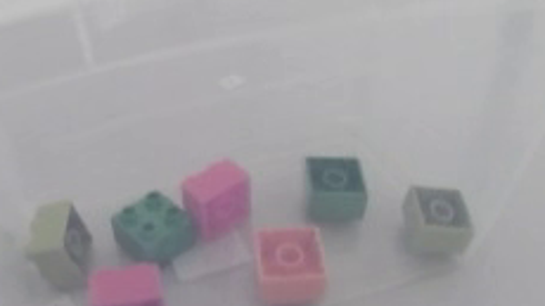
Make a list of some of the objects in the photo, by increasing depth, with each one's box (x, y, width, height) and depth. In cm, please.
1. green toy block: [26, 202, 66, 87], 15.5 cm
2. pink toy block: [180, 159, 71, 81], 16.5 cm
3. green toy block: [111, 192, 86, 71], 16.8 cm
4. green toy block: [306, 157, 61, 66], 18.0 cm
5. pink toy block: [256, 228, 71, 78], 21.3 cm
6. green toy block: [403, 187, 71, 69], 22.7 cm

